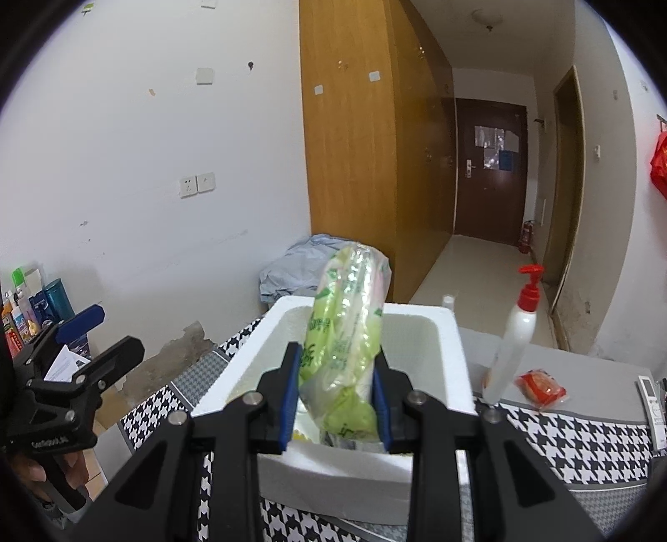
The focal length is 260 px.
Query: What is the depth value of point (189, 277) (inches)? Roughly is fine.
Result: approx. 40 in
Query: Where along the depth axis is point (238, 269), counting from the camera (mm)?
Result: approx. 1254 mm
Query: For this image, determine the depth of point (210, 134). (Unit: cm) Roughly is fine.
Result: approx. 91 cm
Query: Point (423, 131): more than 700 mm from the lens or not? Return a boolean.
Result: true
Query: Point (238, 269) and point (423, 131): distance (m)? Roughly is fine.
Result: approx. 1.54 m
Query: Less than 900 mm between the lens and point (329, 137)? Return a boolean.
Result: false
